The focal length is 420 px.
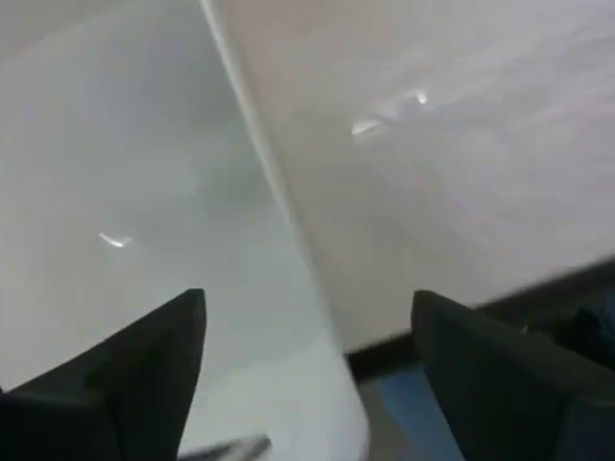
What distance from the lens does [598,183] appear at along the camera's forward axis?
240 millimetres

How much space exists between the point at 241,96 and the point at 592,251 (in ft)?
0.726

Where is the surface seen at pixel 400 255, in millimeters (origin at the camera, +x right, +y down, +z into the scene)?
(56, 15, 258)

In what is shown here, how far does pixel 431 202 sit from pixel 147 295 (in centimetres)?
17.6

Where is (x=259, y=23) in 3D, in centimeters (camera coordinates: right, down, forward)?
(-2.5, -10.8, 21.6)

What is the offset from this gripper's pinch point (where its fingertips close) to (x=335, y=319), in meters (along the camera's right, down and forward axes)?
(0.017, 0.038, 0.161)

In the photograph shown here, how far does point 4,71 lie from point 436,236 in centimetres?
25.7

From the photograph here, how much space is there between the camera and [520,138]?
233mm

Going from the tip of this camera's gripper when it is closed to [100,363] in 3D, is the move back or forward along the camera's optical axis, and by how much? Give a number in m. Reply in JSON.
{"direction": "back", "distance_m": 0.046}

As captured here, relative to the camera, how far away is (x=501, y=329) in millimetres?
85

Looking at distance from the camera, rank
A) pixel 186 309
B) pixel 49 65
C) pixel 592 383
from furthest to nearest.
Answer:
pixel 49 65 > pixel 186 309 > pixel 592 383

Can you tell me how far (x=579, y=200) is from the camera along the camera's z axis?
244 mm

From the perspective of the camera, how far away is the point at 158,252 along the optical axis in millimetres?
238

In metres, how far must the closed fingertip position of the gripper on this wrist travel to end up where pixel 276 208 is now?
0.132

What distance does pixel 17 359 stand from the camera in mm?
246

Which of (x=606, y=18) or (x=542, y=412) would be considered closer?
(x=542, y=412)

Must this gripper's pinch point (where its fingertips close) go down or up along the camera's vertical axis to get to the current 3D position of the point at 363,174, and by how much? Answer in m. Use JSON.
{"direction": "up", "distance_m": 0.052}

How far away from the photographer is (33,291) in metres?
0.238

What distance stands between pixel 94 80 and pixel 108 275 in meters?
0.112

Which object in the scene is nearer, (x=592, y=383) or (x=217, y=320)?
(x=592, y=383)

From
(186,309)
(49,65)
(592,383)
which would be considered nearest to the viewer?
(592,383)

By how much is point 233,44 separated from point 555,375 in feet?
0.692

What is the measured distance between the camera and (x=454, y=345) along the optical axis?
0.089 m

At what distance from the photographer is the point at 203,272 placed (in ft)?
0.794

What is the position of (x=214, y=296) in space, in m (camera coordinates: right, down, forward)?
(-0.056, 0.039, 0.243)

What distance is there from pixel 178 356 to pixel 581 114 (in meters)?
0.239
